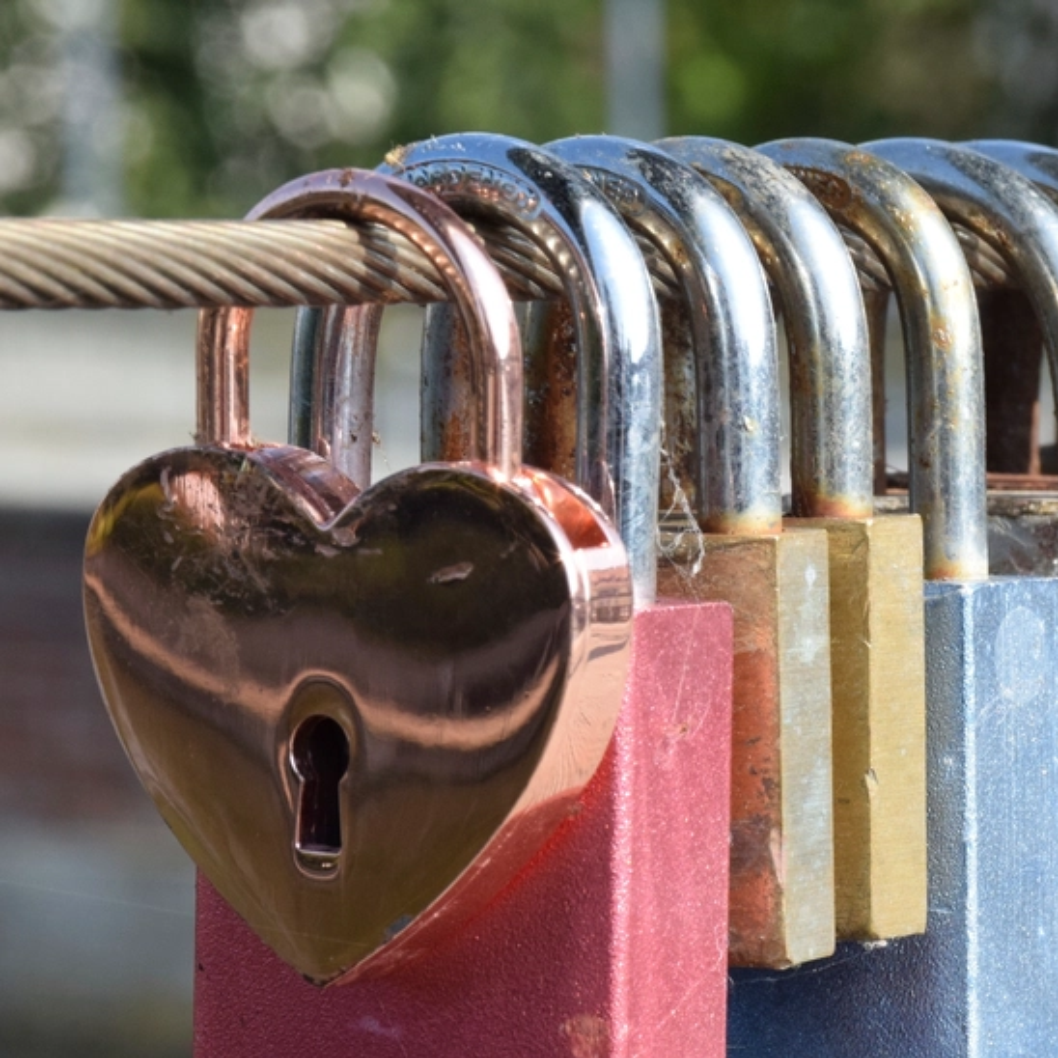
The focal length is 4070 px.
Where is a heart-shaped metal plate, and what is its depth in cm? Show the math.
Position in the image: (356, 682)
Edges: (83, 564), (585, 780)
Span in the image = √((585 − 83)² + (780 − 564)²) = 546 px
Real span ≈ 4.0 cm
Depth = focal length × real span ÷ span in the image = 4070 × 4.0 ÷ 546 = 29.8 cm
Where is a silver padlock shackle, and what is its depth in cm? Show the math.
Position in the image: (587, 292)
Edges: (394, 153), (655, 572)
Span in the image = √((655 − 394)² + (572 − 153)²) = 494 px
Real span ≈ 3.9 cm
Depth = focal length × real span ÷ span in the image = 4070 × 3.9 ÷ 494 = 32.1 cm
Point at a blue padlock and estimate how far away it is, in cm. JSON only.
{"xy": [974, 740], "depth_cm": 33.2}
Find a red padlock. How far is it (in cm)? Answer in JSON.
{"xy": [589, 900], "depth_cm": 30.2}
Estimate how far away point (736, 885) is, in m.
0.32
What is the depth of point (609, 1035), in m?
0.30
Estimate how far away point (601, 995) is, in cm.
30.2
